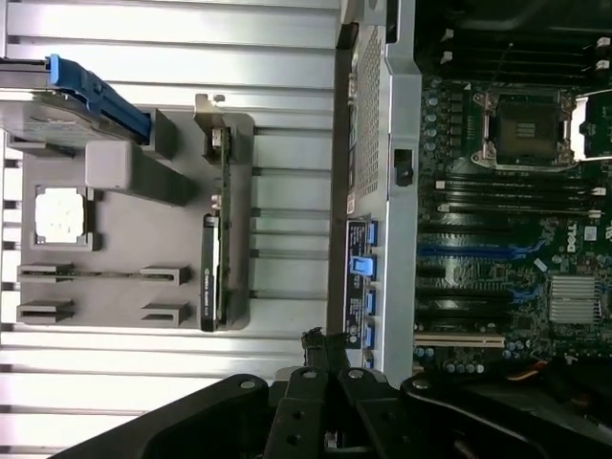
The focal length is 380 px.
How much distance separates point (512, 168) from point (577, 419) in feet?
0.699

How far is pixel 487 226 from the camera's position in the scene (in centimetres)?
35.0

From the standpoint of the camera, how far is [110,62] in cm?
36.4

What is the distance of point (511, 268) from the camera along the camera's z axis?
353 millimetres

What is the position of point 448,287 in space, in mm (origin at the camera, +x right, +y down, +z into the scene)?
(135, 50, 352)

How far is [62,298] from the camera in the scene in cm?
35.9

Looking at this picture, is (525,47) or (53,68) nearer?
(53,68)

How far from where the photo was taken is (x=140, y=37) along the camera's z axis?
36.4cm

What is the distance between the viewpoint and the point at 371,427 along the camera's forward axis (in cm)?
7.9

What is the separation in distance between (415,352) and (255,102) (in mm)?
282

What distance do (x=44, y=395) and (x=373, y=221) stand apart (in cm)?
37.1

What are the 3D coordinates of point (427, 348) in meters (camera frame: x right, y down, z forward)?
(0.114, 0.106, 0.347)

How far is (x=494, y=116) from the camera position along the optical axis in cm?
34.9

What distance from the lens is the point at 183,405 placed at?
3.45 inches

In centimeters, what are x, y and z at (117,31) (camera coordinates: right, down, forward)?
(-18.3, -19.8, 36.3)

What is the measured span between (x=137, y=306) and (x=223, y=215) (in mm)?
147

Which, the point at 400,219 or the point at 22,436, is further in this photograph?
the point at 22,436

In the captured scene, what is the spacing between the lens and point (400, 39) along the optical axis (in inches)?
8.43

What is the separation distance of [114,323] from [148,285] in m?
0.051

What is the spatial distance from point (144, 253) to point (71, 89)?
0.599 ft

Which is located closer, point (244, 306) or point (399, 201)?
point (399, 201)
